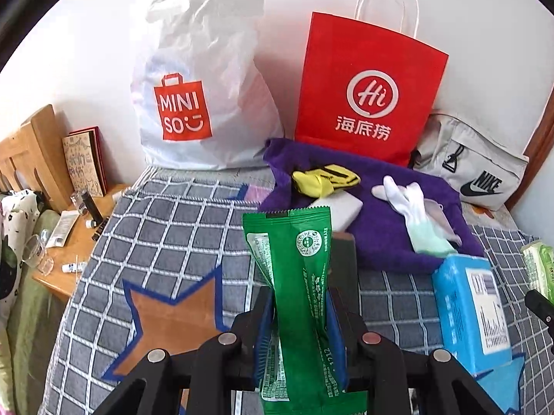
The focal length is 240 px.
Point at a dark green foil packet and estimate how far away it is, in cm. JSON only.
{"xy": [300, 301], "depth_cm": 10.5}
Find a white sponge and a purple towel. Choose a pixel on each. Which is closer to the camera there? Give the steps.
White sponge: pixel (340, 207), depth ≈ 30.7 cm
Purple towel: pixel (391, 215), depth ≈ 35.8 cm
Compare the depths: 30.7 < 35.8
Closer: white sponge
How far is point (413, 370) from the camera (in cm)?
6.1
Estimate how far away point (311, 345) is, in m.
0.10
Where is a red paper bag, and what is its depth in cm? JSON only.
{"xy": [363, 94], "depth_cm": 31.3}
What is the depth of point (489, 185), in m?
0.39
